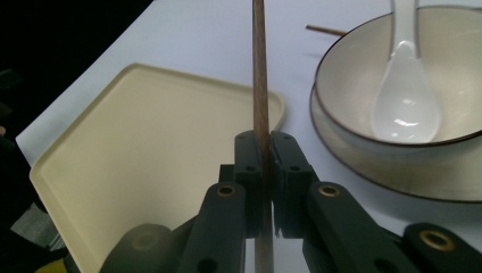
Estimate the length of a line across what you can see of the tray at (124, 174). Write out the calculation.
True span ≈ 27.0 cm
Edges: (64, 242), (216, 80)
Span in pixels = √((216 - 64)² + (242 - 80)²) = 222 px
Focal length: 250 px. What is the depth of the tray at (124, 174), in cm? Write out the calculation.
Depth = focal length · true span / span in pixels = 250 · 27.0 / 222 = 30.4 cm
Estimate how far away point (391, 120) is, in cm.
18.1
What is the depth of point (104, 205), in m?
0.311
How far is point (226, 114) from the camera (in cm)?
30.5
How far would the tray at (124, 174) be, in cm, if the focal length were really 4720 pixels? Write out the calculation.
Depth = focal length · true span / span in pixels = 4720 · 27.0 / 222 = 574.1 cm
